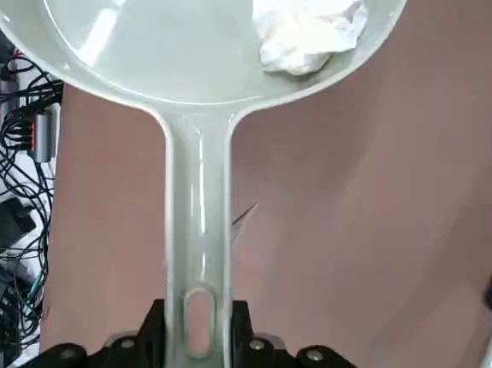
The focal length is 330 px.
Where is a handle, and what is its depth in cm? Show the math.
Location: (198, 213)
Endpoints: (167, 260), (230, 261)
Size in pixels = √((230 − 167)² + (261 − 260)²) = 63 px
True size ≈ 2.7 cm
Distance = focal length × true size / size in pixels = 330 × 2.7 / 63 = 14.1 cm
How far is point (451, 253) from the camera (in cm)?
42.3
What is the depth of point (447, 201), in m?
0.40
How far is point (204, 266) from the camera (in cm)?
15.1
